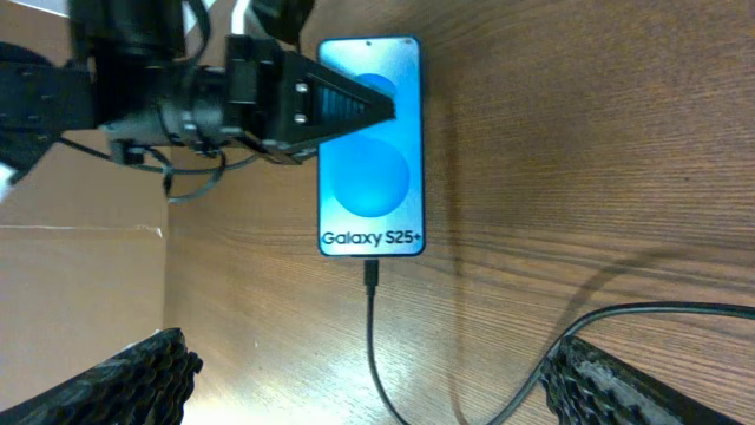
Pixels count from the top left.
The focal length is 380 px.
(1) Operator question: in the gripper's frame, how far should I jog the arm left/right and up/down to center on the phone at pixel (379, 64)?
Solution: 0.2 centimeters right and 5.6 centimeters up
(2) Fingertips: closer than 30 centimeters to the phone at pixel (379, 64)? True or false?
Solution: True
